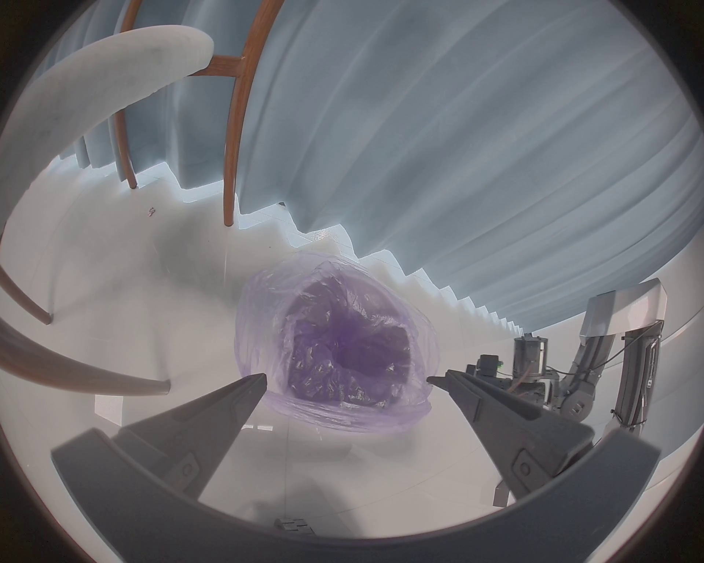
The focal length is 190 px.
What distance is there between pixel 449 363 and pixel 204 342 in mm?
869

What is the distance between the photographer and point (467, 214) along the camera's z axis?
20.95 inches

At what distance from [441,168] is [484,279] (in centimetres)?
58.5

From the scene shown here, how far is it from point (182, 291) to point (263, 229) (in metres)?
0.277

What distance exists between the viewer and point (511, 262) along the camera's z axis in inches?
24.90

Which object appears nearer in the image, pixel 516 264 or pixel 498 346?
pixel 516 264

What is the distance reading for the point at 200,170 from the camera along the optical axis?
0.372m

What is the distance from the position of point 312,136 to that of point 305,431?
2.337 feet

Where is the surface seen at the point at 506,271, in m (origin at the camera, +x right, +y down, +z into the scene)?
(0.660, -0.050, 0.684)

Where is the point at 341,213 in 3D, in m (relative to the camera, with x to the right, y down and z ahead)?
(-0.034, -0.210, 0.548)

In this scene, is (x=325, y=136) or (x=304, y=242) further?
(x=304, y=242)

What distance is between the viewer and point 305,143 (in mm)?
370

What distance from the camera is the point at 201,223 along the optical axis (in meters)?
0.412

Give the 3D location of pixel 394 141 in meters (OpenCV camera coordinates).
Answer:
(0.091, -0.312, 0.353)

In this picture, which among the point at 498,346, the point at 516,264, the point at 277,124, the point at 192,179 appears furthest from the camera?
the point at 498,346

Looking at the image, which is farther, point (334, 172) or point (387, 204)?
point (387, 204)

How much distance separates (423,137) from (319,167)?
0.824 ft

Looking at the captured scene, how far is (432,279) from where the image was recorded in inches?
33.60

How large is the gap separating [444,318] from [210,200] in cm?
101.6

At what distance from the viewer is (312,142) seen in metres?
0.370

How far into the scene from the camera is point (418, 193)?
0.463 m

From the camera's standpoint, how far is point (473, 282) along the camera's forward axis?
30.32 inches

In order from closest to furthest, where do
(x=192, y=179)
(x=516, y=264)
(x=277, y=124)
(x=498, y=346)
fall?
(x=277, y=124), (x=192, y=179), (x=516, y=264), (x=498, y=346)
